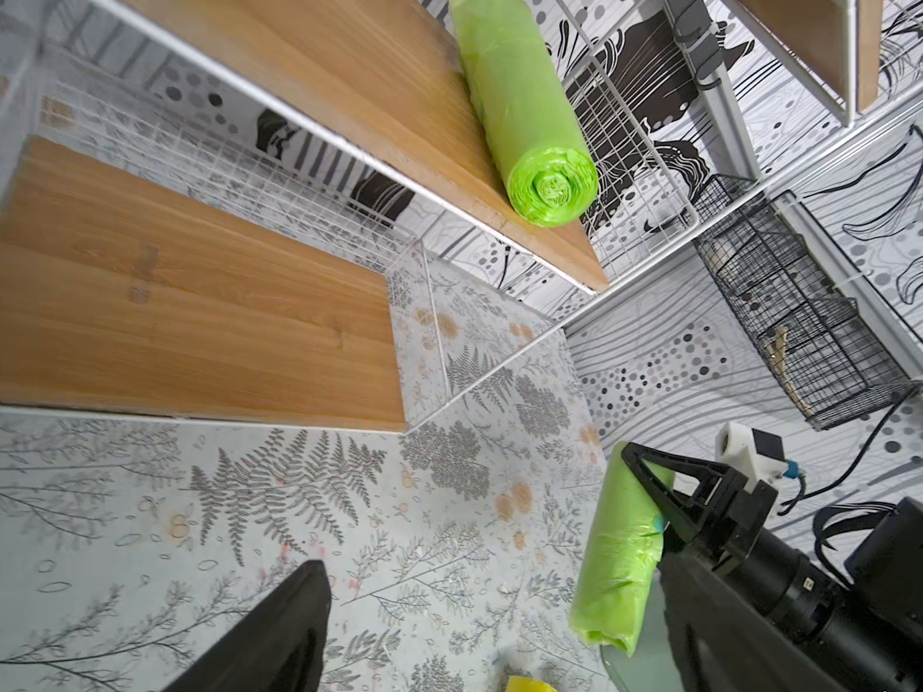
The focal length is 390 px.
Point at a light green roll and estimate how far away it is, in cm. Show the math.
Pixel: (533, 134)
Edges: (481, 122), (563, 90)
Apparent size = √((563 − 481)² + (122 − 90)²) = 88 px
True size ≈ 4.7 cm
Depth = focal length × true size / apparent size = 390 × 4.7 / 88 = 20.8 cm
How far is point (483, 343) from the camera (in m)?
0.604
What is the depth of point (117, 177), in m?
0.308
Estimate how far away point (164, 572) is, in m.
0.235
